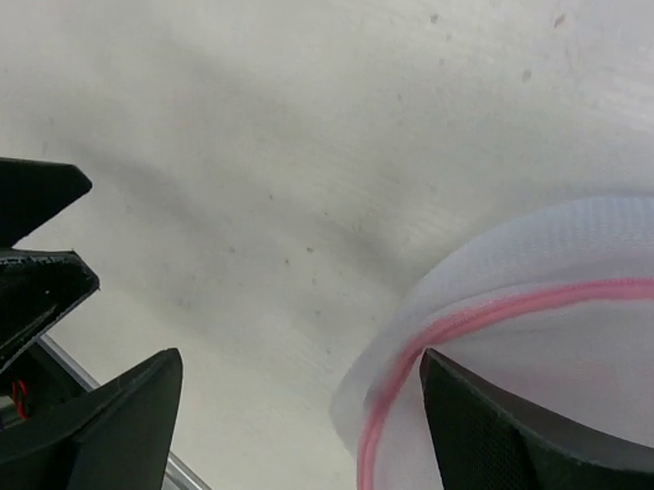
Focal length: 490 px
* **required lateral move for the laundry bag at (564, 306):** Right.
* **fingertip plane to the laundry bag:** 2.8 cm.
